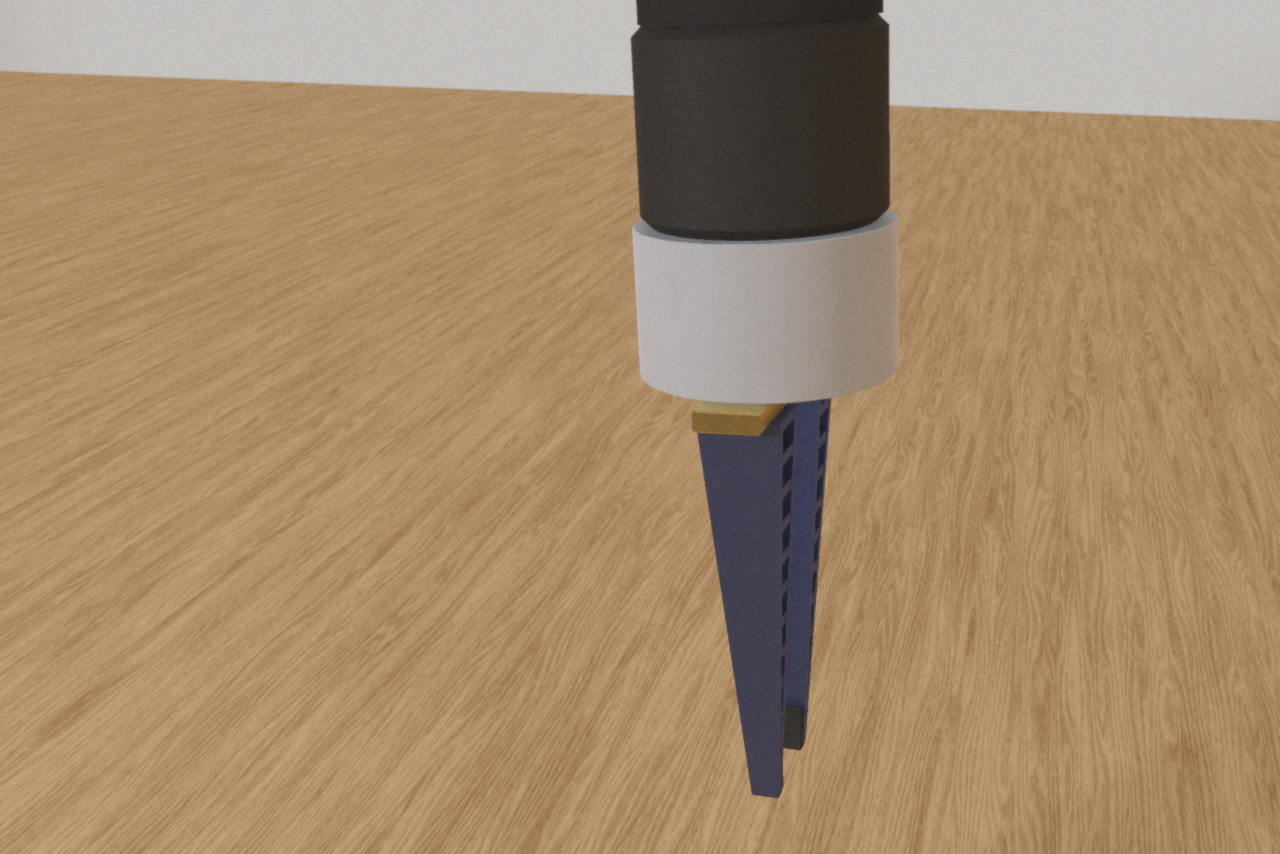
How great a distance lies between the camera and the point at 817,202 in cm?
36.5

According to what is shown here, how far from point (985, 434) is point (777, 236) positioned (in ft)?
3.97

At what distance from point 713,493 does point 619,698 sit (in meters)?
0.64

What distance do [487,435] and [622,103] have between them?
2.78 meters

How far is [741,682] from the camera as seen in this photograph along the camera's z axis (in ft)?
1.37

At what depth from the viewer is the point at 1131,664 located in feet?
3.49

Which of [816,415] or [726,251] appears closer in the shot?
[726,251]

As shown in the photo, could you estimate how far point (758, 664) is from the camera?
1.357ft

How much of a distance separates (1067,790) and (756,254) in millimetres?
651

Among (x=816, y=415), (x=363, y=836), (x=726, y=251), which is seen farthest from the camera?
(x=363, y=836)

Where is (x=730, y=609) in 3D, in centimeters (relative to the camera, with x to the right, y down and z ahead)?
(2.5, 5.1, 40.9)

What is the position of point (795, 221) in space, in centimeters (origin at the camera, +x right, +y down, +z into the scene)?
(3.9, -5.1, 36.5)

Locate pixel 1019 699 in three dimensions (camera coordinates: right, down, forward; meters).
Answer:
(0.262, 0.188, 1.016)

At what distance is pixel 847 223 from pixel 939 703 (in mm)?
699

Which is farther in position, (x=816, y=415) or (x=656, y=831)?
(x=656, y=831)

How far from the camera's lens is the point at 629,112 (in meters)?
3.96

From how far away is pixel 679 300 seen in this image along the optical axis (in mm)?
378

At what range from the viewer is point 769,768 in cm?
42.8

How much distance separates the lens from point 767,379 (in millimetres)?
375

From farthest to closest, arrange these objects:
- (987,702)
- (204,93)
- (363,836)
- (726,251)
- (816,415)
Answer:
(204,93), (987,702), (363,836), (816,415), (726,251)

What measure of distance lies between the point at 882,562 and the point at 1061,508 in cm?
21.8

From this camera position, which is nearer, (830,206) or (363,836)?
(830,206)

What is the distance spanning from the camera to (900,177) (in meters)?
3.01
